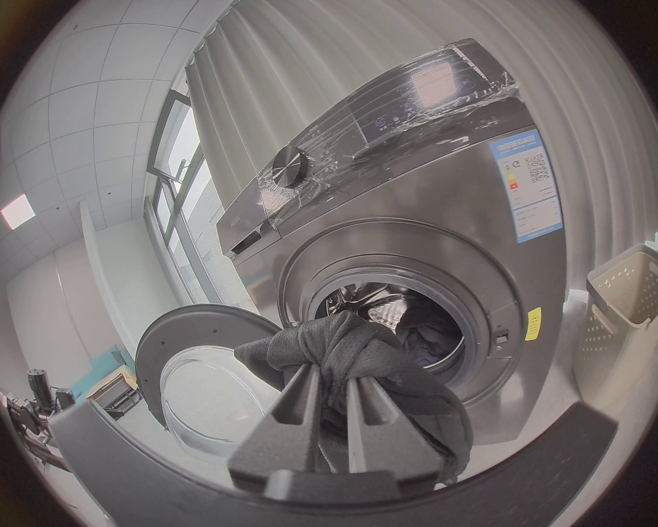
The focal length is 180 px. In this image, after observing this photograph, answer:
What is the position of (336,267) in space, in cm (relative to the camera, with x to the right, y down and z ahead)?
(1.2, 0.7, 27.6)

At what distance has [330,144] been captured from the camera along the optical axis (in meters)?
0.194

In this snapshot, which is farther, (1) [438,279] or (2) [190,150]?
(2) [190,150]

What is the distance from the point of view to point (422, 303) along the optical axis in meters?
0.467

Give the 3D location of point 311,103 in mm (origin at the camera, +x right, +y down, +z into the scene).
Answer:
(-79, -721, 637)

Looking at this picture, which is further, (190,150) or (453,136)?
(190,150)

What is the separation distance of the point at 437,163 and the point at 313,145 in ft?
0.495

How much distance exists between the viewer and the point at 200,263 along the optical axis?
2.277 m

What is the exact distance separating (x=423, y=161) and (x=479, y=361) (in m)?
0.299

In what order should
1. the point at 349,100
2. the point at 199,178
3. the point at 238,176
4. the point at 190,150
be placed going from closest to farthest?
the point at 349,100, the point at 238,176, the point at 190,150, the point at 199,178

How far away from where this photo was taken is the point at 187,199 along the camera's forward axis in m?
1.931

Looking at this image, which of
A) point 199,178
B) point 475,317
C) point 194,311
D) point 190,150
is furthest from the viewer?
point 199,178

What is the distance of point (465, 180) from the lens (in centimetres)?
14.5

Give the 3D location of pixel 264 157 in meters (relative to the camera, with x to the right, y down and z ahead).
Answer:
(-0.344, -0.561, 0.836)

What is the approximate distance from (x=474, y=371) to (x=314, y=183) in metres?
0.382

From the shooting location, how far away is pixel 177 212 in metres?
2.112

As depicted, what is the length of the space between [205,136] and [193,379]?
1506 millimetres

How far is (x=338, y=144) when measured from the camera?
0.619 feet

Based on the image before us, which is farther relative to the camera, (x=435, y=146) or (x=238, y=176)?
(x=238, y=176)

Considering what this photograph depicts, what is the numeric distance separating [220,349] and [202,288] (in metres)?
2.650

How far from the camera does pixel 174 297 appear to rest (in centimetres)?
285.7

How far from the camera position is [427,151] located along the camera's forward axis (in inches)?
5.95

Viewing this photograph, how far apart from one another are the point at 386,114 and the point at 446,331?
0.421 metres
